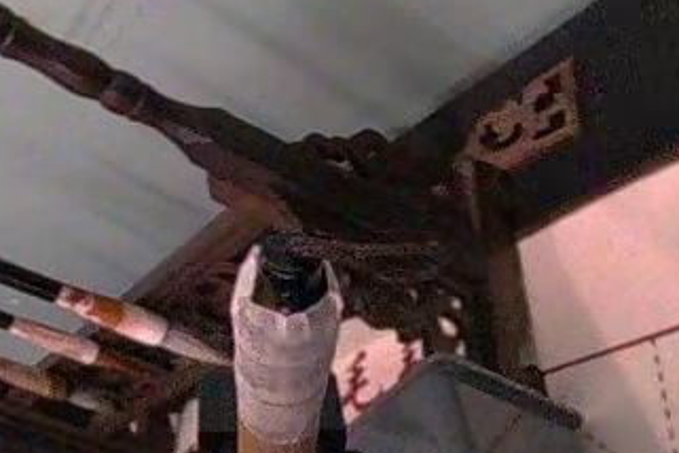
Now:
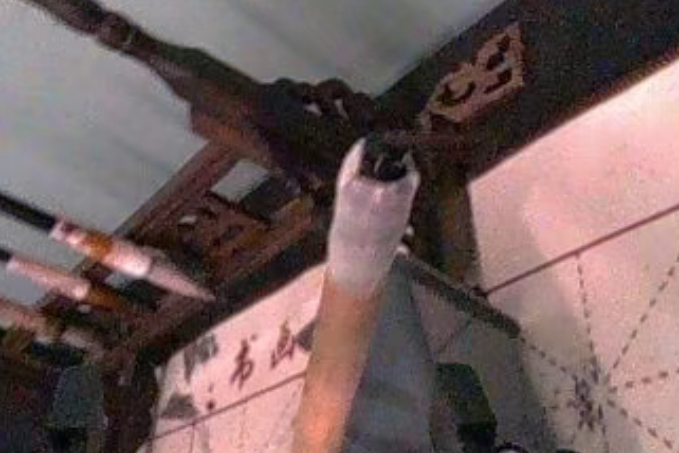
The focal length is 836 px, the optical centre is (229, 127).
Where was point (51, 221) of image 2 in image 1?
[55, 288]
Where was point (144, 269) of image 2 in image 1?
[159, 339]
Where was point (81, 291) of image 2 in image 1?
[89, 356]
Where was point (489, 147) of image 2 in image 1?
[541, 201]
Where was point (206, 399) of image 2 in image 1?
out of view
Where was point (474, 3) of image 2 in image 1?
[517, 32]
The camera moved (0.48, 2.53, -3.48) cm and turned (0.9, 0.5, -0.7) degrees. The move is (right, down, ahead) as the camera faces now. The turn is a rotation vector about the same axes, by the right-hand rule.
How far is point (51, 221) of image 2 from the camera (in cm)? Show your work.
Match in image 1: (55, 288)
Lens distortion: small
Corrected for the turn = (55, 288) rotated by (-0.9, -0.5, 0.7) degrees = (45, 300)
Disparity in y = 300 - 221 = 79 px
Pixels from centre = 300 - 127 = 173 px
Depth = (focal length * move down - pixels from centre * move ahead) / disparity = (836 * 2.53 - 173 * (-3.48)) / 79 = (2115.08 - (-602.04)) / 79 = 2717.12 / 79 = 34.4 cm
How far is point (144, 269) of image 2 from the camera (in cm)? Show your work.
Match in image 1: (159, 339)
Lens distortion: small
Corrected for the turn = (159, 339) rotated by (-0.9, -0.5, 0.7) degrees = (149, 352)
Disparity in y = 352 - 269 = 83 px
Pixels from centre = 352 - 127 = 225 px
Depth = (focal length * move down - pixels from centre * move ahead) / disparity = (836 * 2.53 - 225 * (-3.48)) / 83 = (2115.08 - (-783)) / 83 = 2898.08 / 83 = 34.9 cm
